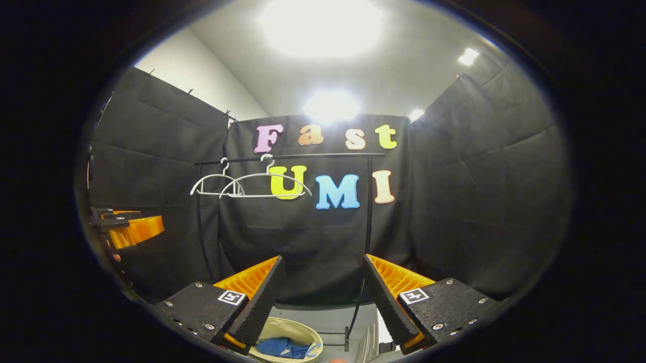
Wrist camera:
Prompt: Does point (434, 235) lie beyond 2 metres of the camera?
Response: No

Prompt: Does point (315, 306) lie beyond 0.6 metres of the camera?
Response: Yes

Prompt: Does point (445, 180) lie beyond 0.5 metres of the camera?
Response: Yes

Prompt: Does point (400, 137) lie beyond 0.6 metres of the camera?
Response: Yes

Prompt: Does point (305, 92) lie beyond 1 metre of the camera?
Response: Yes

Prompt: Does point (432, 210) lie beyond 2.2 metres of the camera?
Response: No

